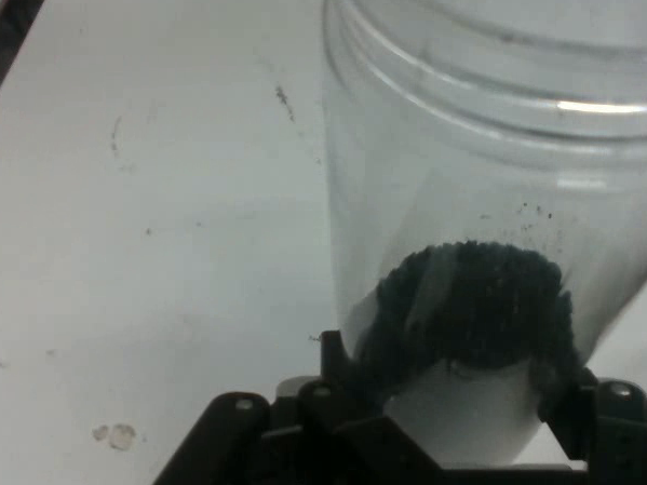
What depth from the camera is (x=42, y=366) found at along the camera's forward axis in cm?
33.7

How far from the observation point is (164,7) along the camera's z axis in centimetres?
53.3

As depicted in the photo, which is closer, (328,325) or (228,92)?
(328,325)

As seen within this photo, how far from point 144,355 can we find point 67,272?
7.8 centimetres

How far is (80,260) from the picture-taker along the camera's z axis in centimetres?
37.8

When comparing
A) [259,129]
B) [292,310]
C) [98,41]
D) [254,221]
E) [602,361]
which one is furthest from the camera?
[98,41]

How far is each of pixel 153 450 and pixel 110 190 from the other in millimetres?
177

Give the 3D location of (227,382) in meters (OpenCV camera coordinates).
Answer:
(-0.047, 0.069, 0.320)

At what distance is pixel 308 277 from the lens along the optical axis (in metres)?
0.354

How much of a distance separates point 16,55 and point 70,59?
4.8 centimetres

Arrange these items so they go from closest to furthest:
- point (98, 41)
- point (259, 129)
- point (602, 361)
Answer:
point (602, 361) < point (259, 129) < point (98, 41)

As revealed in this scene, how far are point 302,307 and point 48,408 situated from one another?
0.437 ft

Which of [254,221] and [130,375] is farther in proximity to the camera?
[254,221]

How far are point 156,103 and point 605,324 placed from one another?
12.67 inches

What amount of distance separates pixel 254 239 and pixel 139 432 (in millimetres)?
122

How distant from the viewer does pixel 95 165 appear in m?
0.427

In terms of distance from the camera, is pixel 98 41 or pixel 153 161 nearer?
pixel 153 161

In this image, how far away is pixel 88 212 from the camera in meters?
0.402

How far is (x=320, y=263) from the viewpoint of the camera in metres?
0.359

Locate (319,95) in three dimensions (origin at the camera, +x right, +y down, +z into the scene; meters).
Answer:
(-0.003, -0.101, 0.447)

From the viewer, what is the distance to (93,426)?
1.027ft

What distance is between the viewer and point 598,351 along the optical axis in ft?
1.019

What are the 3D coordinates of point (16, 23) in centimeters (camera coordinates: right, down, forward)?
(-34.4, -24.7, 74.5)
